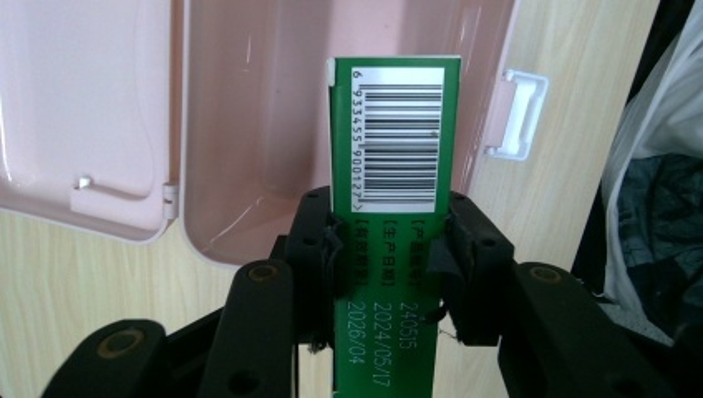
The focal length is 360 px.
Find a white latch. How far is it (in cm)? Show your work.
Pixel: (516, 111)
Opposite edges: (508, 158), (528, 73)
Size in pixels = √((528 − 508)² + (158 − 73)²) = 87 px
Actual size ≈ 4.5 cm
Depth = focal length × actual size / size in pixels = 360 × 4.5 / 87 = 18.6 cm
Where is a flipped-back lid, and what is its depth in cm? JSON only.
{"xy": [85, 100], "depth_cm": 23.1}
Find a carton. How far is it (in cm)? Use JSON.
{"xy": [390, 158], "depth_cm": 8.8}
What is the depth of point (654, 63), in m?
0.33
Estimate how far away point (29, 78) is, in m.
0.23
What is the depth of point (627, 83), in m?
0.28
